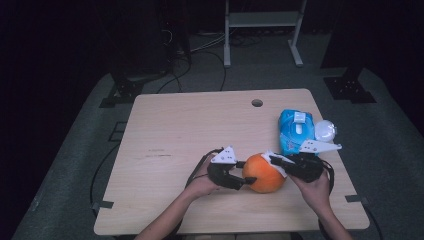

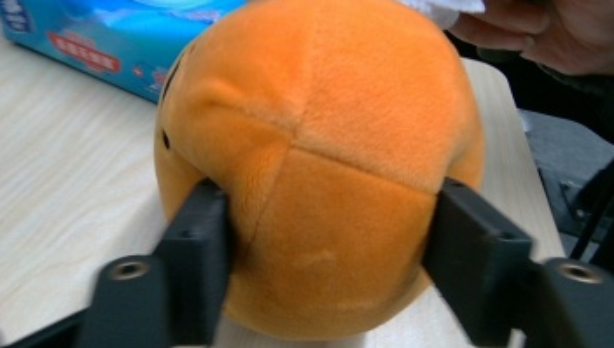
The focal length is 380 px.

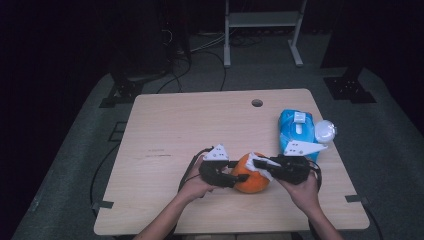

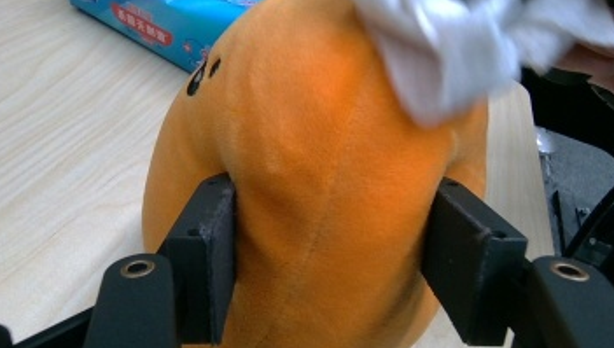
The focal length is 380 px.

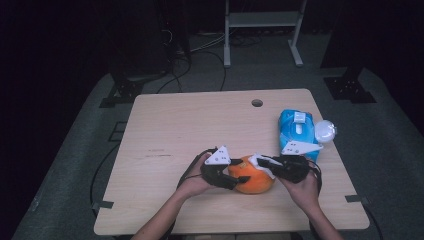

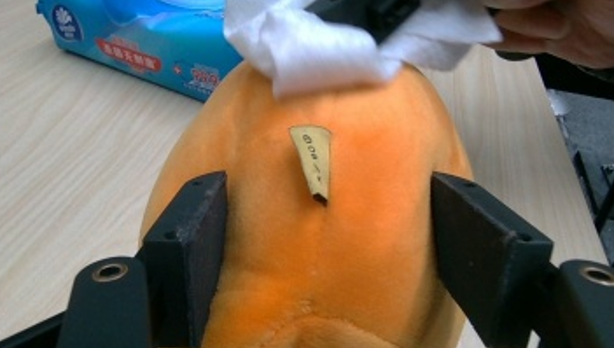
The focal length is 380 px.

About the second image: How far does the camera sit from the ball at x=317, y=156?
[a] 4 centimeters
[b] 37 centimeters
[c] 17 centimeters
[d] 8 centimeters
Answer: d
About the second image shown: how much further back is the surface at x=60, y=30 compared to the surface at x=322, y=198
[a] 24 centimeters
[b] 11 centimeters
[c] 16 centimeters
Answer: c
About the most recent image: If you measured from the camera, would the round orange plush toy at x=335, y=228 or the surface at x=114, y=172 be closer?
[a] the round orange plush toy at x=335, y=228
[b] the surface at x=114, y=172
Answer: a
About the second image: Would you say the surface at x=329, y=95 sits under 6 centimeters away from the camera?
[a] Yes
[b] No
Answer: b
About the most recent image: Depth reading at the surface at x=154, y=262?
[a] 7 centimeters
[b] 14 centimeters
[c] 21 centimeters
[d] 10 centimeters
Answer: a
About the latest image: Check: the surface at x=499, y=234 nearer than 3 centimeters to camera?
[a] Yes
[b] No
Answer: b
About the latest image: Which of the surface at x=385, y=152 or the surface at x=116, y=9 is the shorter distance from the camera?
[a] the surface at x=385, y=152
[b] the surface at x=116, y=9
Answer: a
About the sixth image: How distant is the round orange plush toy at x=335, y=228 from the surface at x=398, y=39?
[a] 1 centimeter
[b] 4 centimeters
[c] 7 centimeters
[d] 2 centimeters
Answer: c
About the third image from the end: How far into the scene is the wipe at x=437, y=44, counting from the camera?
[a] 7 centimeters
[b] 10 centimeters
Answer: a
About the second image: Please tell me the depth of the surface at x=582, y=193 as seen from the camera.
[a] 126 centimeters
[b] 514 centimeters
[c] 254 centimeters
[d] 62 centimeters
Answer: a
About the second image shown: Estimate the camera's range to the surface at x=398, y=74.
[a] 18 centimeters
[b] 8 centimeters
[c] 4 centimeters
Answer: b
